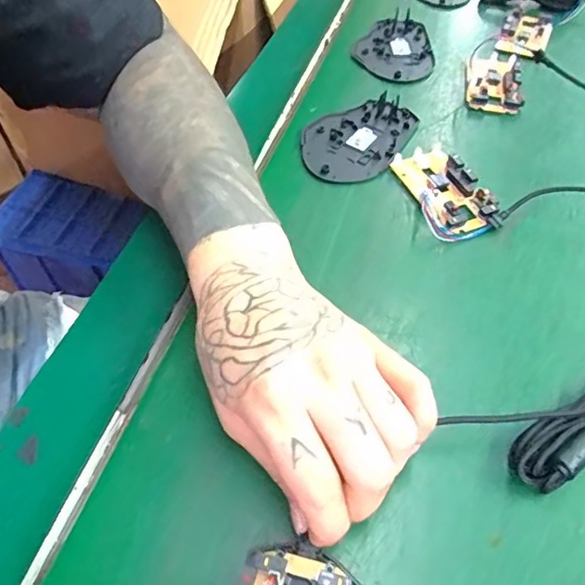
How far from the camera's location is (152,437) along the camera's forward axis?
252 millimetres

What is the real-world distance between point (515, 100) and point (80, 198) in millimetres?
767

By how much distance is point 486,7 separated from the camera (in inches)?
21.48

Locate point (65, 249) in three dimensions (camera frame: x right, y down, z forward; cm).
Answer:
(-40.3, -7.6, 90.1)

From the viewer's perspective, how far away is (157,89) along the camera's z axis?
1.030 ft

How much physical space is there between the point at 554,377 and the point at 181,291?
0.721 feet

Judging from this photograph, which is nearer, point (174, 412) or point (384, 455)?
point (384, 455)

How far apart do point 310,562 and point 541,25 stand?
21.23 inches

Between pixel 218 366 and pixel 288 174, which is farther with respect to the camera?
pixel 288 174

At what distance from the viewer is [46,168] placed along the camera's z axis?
92.9 centimetres

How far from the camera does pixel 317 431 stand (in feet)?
0.66

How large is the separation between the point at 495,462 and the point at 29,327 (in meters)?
0.39

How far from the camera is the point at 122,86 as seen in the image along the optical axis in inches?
12.60

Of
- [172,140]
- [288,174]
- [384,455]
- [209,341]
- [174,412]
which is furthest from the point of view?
[288,174]

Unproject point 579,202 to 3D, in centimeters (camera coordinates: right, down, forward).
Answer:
(20.5, -6.4, 36.1)

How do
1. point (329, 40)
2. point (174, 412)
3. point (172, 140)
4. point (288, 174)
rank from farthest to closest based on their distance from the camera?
point (329, 40)
point (288, 174)
point (172, 140)
point (174, 412)

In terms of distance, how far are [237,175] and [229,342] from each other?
0.363ft

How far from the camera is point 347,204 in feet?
1.18

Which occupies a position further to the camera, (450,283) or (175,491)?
(450,283)

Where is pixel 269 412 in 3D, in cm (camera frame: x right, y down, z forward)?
(-0.9, 4.7, 19.5)

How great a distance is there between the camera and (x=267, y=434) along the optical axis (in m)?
0.20

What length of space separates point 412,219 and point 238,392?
0.20 meters

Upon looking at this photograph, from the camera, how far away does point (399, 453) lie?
0.661ft
